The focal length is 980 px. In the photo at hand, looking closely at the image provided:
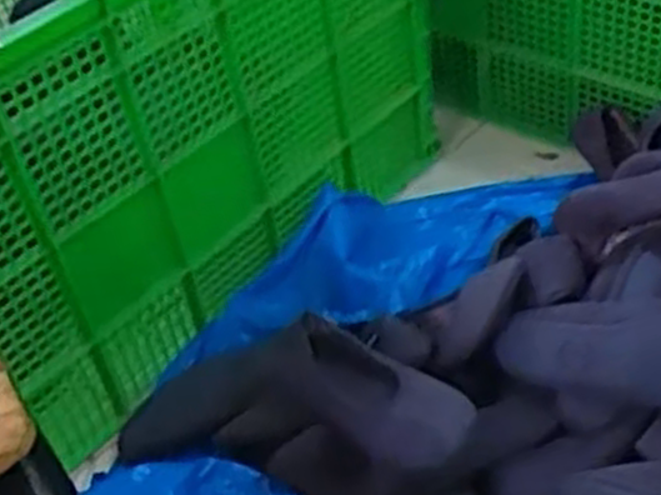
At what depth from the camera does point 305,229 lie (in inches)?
52.82

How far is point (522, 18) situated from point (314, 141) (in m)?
0.379

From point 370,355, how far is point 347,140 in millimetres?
408

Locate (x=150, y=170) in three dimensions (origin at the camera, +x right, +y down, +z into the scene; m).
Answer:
(-0.204, -0.088, 1.133)

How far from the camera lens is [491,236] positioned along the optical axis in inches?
55.20

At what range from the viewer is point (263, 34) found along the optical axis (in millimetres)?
1180

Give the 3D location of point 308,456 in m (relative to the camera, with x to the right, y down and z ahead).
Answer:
(-0.023, 0.225, 1.068)

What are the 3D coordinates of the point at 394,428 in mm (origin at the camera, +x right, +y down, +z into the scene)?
(65, 184, 1005)

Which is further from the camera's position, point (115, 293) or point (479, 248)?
point (479, 248)

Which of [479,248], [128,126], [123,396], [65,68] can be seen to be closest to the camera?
[65,68]

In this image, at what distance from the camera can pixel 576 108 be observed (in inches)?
59.74

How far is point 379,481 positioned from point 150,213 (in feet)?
1.326

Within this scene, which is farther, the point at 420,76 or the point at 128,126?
the point at 420,76

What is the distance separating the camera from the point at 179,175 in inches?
45.98

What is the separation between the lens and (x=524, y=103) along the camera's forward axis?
1.583m

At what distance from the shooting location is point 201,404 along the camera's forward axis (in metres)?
1.188

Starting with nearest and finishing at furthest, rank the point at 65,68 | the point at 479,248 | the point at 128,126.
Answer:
the point at 65,68
the point at 128,126
the point at 479,248

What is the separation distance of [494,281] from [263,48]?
397mm

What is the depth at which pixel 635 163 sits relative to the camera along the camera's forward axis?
1.062 meters

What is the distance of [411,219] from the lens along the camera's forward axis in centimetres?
144.8

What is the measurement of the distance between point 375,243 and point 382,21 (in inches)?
12.07

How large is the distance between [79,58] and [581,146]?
0.820 meters
